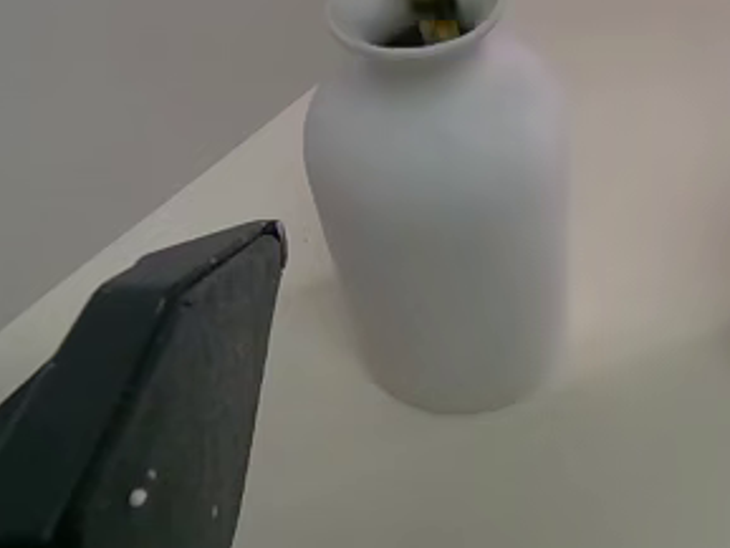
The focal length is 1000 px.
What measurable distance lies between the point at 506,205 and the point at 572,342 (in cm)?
8.7

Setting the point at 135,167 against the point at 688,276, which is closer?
the point at 688,276

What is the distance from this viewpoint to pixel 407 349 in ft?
0.990

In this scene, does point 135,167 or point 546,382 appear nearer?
point 546,382

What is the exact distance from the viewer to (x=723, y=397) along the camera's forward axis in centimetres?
31.1

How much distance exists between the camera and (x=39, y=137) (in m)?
0.450

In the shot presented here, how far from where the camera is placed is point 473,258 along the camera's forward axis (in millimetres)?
272

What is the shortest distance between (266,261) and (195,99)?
35.9 centimetres

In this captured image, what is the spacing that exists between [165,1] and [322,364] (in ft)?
0.792

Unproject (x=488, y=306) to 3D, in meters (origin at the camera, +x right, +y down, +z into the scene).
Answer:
(0.036, 0.009, 0.289)

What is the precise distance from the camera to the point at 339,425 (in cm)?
33.3

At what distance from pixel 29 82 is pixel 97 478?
0.445m

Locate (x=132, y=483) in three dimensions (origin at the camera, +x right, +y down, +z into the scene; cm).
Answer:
(-1.5, 1.4, 7.0)

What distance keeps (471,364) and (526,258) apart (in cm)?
4.1

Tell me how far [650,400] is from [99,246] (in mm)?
217

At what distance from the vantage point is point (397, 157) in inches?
9.79

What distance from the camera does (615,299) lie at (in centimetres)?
34.2

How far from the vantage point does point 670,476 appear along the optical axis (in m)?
0.299

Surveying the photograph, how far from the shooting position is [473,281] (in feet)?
0.914

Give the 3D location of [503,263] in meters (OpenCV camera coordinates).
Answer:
(0.039, -0.003, 0.279)
